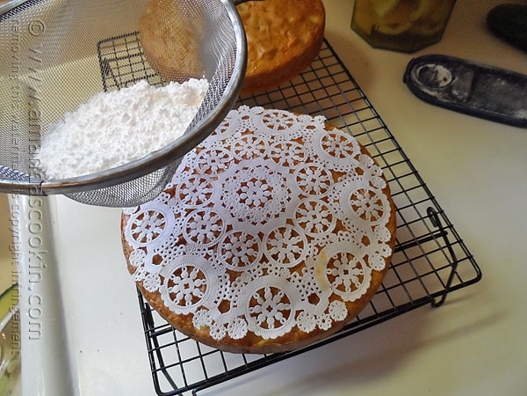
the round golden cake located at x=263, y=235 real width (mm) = 201
